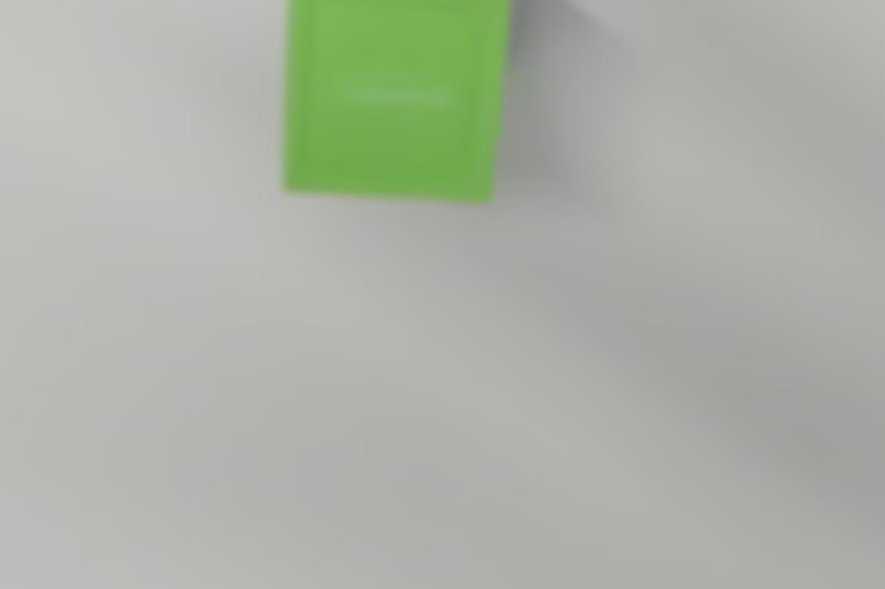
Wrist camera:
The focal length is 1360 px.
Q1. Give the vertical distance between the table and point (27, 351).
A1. Approximately 0mm

